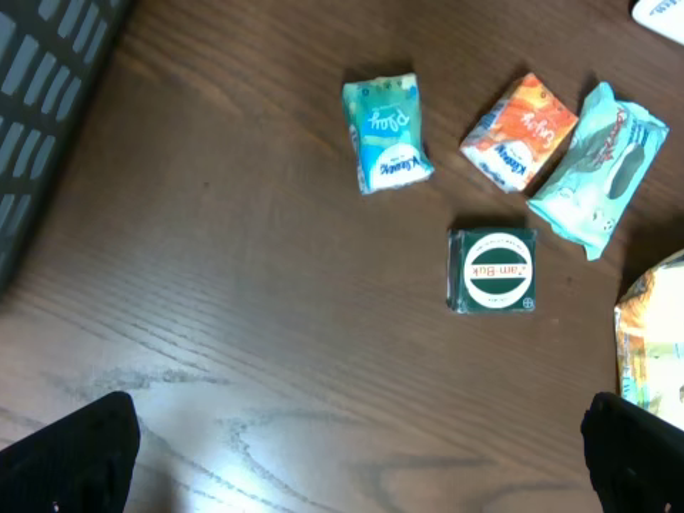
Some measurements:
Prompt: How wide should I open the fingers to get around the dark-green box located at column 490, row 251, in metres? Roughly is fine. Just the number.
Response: 0.06

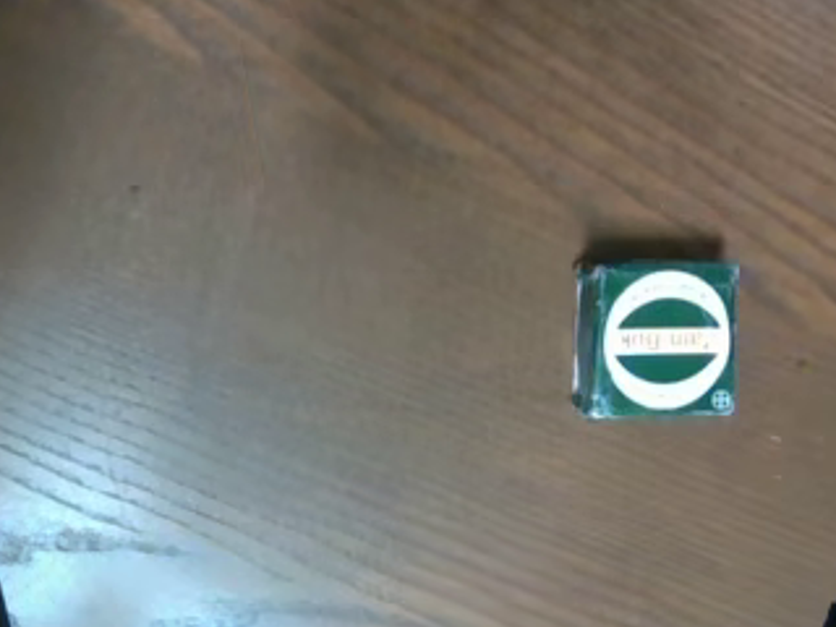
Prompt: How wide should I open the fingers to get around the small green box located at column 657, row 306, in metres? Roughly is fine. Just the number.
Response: 0.07

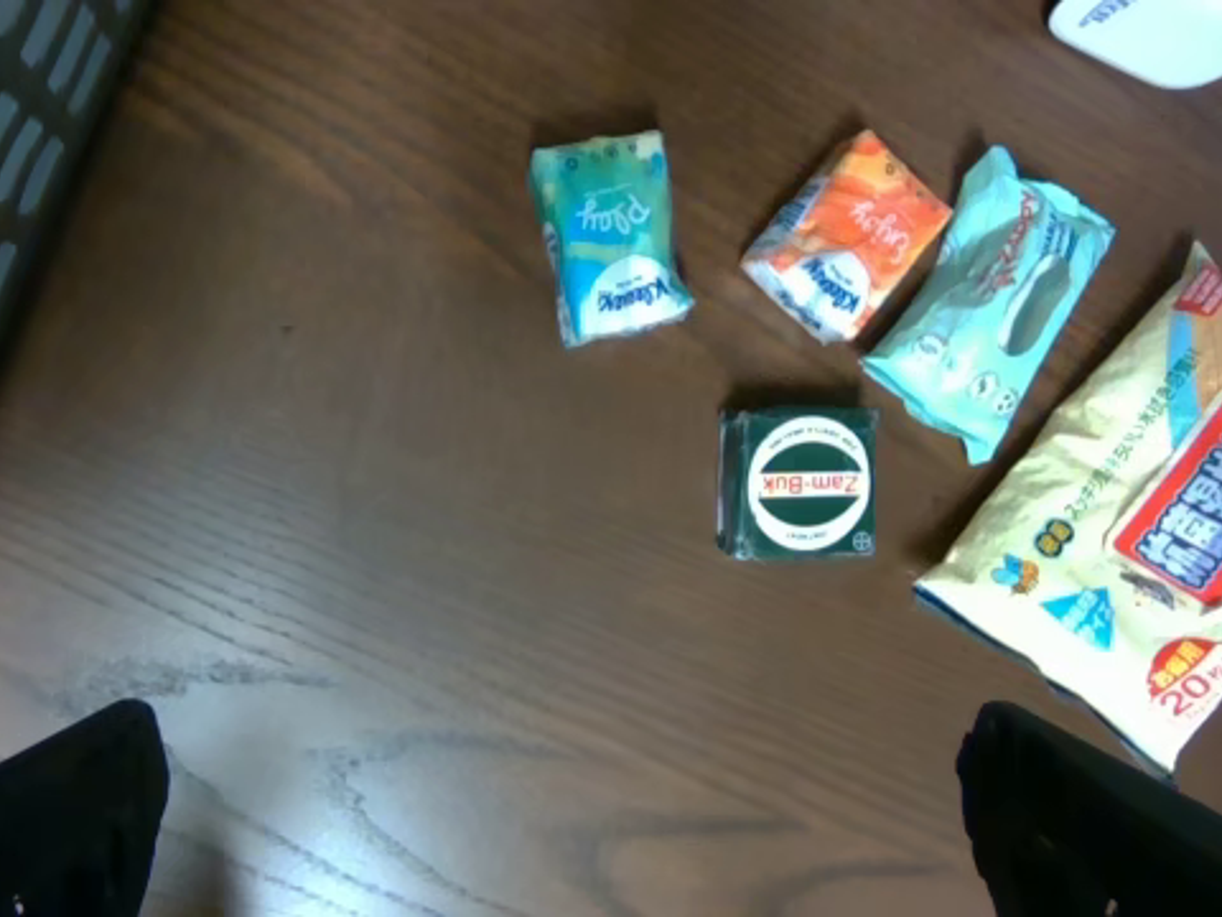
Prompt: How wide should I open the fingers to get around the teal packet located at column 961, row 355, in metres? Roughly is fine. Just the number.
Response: 0.06

